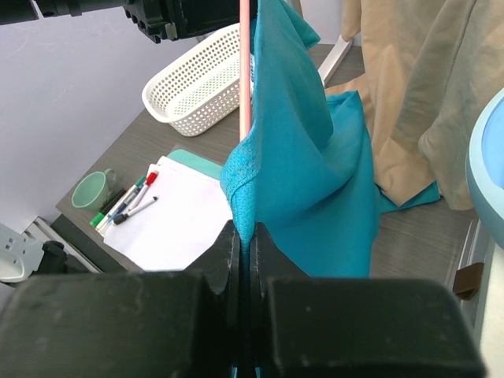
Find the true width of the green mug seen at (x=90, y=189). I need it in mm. I'd estimate 115 mm.
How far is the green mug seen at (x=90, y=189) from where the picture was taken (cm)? Depth: 71.3 cm.
